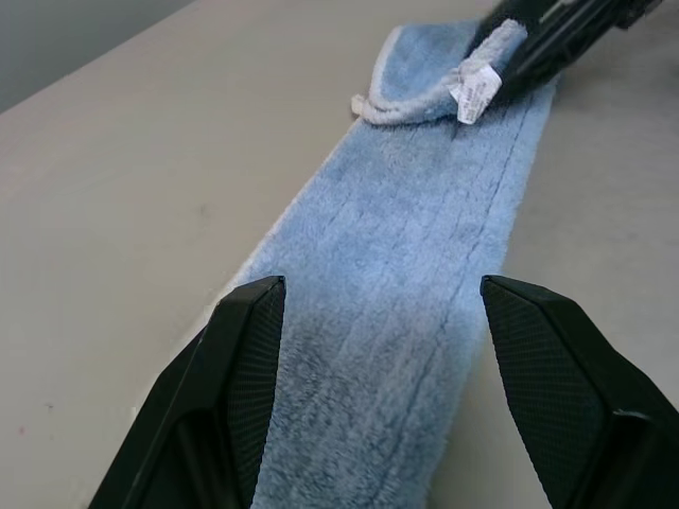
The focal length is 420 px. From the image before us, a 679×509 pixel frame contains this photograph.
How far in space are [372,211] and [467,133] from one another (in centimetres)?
7.3

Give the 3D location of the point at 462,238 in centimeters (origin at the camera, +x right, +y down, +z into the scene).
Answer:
(5.2, -0.8, 17.8)

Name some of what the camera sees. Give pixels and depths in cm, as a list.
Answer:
- white loop tag [474,92]: 21.2 cm

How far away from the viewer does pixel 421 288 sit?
16.3cm

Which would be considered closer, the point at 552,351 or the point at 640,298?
the point at 552,351

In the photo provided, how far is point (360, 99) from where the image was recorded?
0.875 ft

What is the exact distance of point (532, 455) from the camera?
0.256 ft

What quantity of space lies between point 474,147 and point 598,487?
0.592 ft

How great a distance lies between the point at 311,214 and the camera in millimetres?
203

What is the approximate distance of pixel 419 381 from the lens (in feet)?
0.438

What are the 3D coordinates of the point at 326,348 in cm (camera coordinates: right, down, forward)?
(-0.5, 3.3, 14.9)

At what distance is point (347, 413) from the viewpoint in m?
0.129

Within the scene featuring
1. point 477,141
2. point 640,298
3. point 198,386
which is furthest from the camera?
point 477,141

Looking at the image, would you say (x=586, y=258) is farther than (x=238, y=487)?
Yes

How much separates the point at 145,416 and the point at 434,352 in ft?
0.332

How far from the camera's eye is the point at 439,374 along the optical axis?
135mm

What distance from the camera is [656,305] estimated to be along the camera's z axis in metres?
0.153

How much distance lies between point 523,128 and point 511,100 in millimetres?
22
